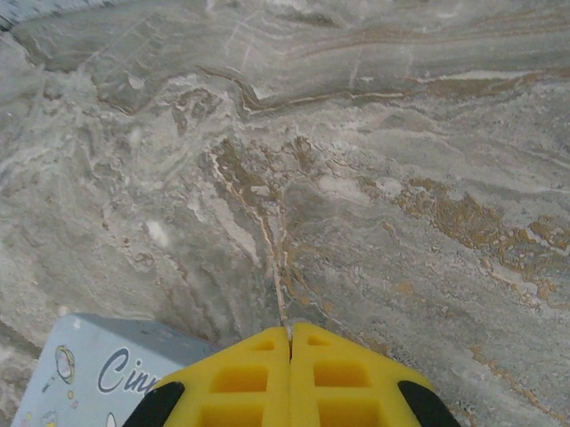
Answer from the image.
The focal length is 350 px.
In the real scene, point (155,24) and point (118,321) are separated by 13.1 inches, point to point.
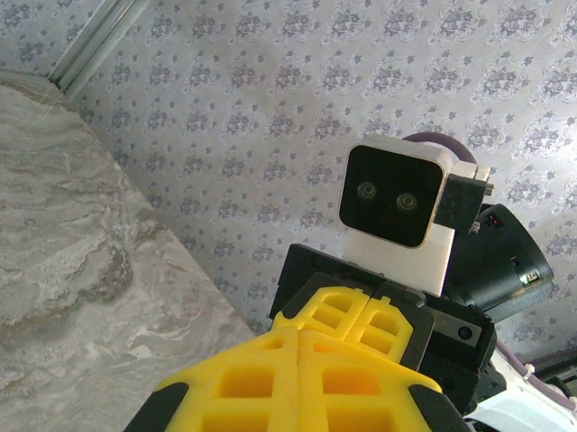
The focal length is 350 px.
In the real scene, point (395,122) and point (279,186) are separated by 9.2 inches, point to point.
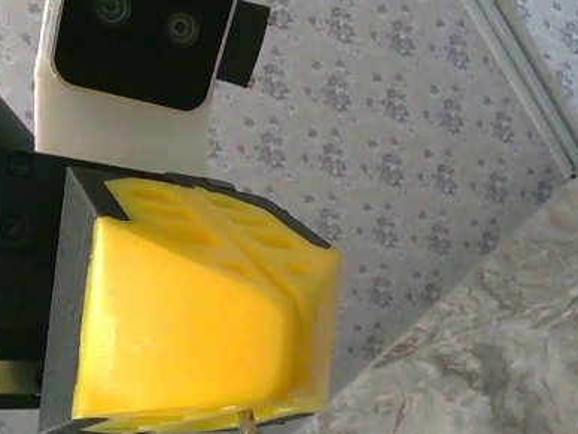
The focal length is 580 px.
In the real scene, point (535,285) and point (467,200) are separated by 7.6 inches, point to point.
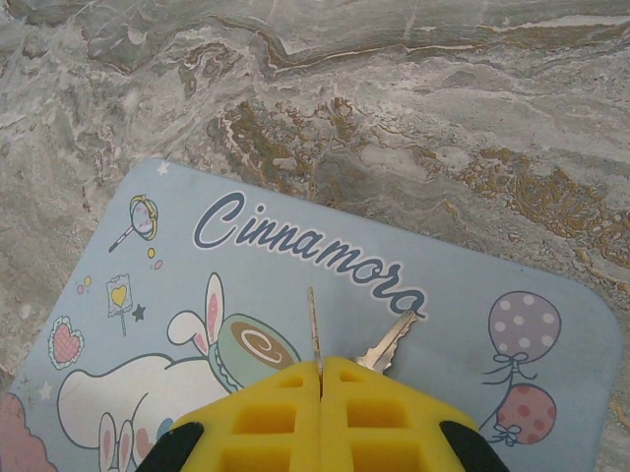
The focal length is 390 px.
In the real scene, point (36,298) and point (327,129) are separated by 9.0 inches, point to point.
